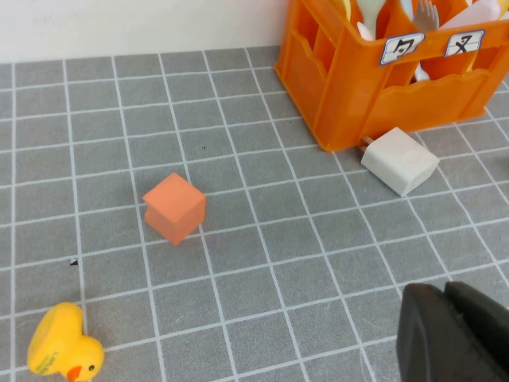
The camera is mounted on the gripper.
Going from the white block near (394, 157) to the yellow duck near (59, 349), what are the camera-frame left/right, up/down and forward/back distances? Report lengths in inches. left: 10, then down: 5, then back: 6
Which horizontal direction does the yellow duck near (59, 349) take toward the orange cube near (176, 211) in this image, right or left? right
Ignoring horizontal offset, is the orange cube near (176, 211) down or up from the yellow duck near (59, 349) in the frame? up
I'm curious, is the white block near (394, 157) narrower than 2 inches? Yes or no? No.
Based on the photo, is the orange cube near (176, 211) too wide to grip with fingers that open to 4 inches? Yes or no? No.
